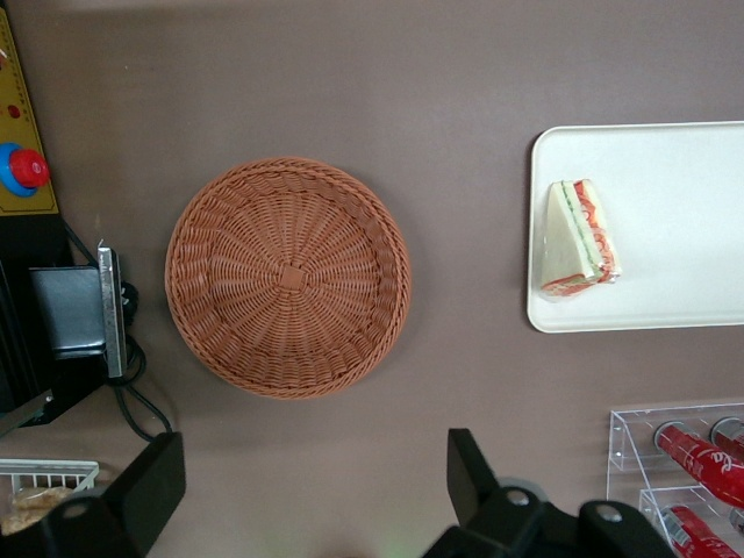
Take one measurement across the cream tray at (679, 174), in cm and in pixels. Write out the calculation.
Real size ≈ 26.8 cm
Edges: (635, 124), (635, 328)
Size in the image = 328 − 124 = 204 px
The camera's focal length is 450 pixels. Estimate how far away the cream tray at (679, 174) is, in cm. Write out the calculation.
Distance = focal length × real size ÷ size in the image = 450 × 26.8 ÷ 204 = 59.1 cm
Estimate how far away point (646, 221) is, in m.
0.590
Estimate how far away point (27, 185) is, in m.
0.492
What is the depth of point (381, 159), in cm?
56.8
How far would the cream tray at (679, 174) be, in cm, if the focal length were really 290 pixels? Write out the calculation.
Distance = focal length × real size ÷ size in the image = 290 × 26.8 ÷ 204 = 38.1 cm
